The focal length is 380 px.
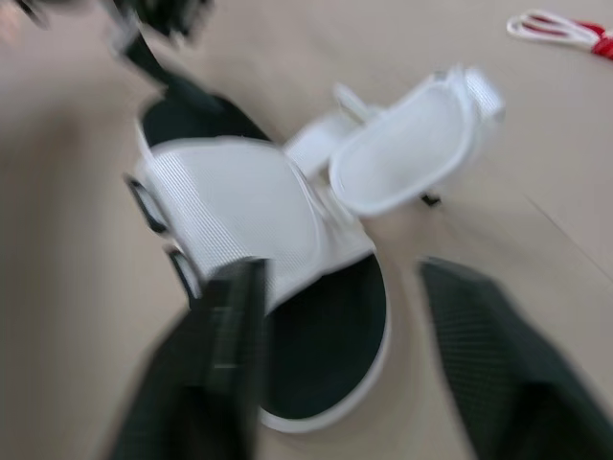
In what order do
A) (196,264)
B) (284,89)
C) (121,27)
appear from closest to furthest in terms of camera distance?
(196,264) < (121,27) < (284,89)

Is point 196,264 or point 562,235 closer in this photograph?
point 196,264

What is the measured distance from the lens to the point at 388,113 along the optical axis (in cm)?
19.1

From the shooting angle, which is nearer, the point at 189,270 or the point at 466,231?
the point at 189,270

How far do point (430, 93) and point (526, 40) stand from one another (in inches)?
12.67

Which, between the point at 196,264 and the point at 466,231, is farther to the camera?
the point at 466,231

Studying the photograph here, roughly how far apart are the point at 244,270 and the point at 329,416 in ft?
0.35

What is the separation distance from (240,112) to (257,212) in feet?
0.42

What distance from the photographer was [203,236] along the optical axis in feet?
0.56

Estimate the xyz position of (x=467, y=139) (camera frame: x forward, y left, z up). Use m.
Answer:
(0.162, -0.070, 0.041)

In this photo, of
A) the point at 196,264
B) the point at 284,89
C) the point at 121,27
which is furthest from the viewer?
the point at 284,89

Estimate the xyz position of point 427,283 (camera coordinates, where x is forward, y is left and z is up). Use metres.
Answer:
(0.101, -0.033, -0.013)

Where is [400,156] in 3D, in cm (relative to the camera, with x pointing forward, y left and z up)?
(18.5, -4.6, 3.8)

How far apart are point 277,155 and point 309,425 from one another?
0.14 meters

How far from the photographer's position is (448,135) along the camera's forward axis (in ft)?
0.56

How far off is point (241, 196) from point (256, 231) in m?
0.02

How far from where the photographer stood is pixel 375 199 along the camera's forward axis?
0.611 feet

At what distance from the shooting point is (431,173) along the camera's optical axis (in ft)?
0.57

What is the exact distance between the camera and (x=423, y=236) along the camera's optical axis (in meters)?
0.25

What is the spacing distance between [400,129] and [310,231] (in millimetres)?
67

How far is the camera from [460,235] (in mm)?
253

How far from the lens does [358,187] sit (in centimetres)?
19.1

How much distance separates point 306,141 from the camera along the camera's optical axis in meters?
0.22
